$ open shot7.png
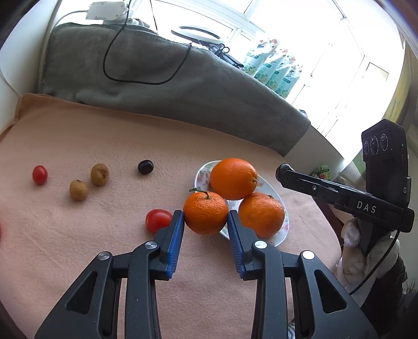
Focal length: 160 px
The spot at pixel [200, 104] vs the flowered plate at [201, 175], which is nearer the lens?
flowered plate at [201, 175]
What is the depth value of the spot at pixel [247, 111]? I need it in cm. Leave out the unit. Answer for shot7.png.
39.8
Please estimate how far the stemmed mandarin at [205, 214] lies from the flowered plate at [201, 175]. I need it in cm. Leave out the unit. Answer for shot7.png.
13.9
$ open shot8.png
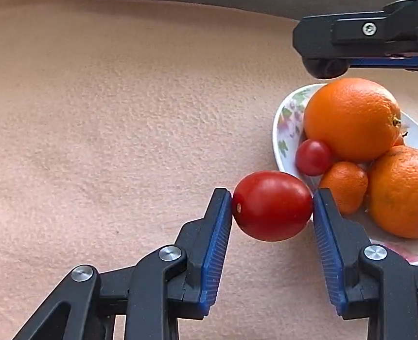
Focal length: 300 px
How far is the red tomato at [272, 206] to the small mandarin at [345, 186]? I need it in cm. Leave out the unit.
8.7
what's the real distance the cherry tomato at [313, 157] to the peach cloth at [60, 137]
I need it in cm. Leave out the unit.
17.5
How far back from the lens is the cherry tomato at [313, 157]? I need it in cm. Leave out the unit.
18.5
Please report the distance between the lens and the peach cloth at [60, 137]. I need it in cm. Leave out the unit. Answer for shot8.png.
19.5
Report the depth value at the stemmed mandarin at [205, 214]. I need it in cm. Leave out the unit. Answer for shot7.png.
11.3
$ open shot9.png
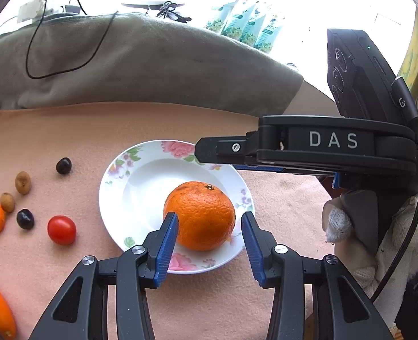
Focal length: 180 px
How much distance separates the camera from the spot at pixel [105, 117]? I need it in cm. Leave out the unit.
27.4
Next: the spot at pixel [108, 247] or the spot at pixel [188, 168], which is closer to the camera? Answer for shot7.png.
spot at pixel [108, 247]
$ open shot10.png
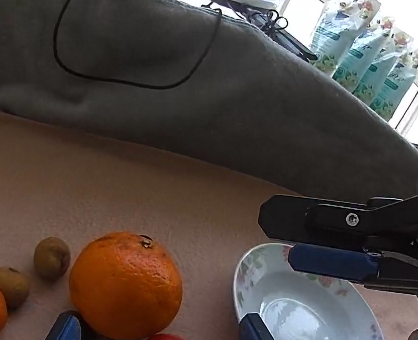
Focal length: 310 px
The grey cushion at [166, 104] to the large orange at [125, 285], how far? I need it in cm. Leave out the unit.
22.7
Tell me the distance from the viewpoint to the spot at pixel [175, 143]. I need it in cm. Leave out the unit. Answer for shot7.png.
32.2
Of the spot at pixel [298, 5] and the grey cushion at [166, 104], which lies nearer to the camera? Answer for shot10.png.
grey cushion at [166, 104]
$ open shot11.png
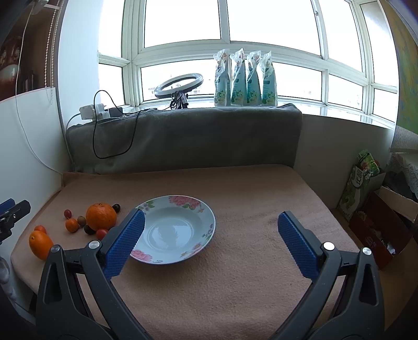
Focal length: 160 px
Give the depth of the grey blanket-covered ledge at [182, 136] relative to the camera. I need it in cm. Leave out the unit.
43.2
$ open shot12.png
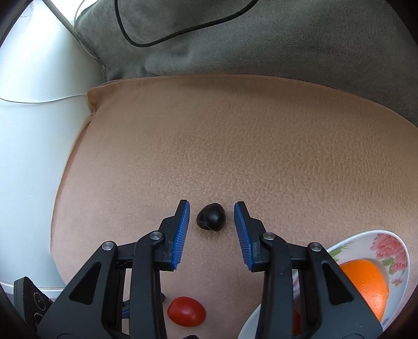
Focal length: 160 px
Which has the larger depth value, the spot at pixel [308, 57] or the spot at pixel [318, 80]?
spot at pixel [318, 80]
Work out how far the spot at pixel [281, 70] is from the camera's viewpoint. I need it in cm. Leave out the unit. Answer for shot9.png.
36.9
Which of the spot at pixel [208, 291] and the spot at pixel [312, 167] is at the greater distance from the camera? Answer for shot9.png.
spot at pixel [208, 291]
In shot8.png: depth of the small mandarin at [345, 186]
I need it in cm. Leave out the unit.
17.6
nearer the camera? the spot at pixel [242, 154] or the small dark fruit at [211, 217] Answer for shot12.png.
small dark fruit at [211, 217]
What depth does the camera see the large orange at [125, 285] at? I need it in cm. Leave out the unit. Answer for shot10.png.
15.6
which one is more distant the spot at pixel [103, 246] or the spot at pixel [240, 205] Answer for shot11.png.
spot at pixel [240, 205]
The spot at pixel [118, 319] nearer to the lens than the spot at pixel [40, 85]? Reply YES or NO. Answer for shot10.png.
YES
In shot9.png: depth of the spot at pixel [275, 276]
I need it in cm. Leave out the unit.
6.3
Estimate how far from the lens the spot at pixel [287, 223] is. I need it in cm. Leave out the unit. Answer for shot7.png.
24.6
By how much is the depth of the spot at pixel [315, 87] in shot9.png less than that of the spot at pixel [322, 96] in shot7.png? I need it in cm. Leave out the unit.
76.5
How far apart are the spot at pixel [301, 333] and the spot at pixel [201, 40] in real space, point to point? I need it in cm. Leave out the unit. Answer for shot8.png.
27.7
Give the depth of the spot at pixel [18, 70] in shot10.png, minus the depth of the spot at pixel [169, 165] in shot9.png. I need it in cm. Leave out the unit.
5.8
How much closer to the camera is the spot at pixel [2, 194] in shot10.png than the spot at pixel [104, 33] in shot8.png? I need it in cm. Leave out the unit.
4.1
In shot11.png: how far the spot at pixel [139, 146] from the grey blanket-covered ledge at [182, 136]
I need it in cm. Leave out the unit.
13.1
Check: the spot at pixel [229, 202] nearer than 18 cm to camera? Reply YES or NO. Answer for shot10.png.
NO
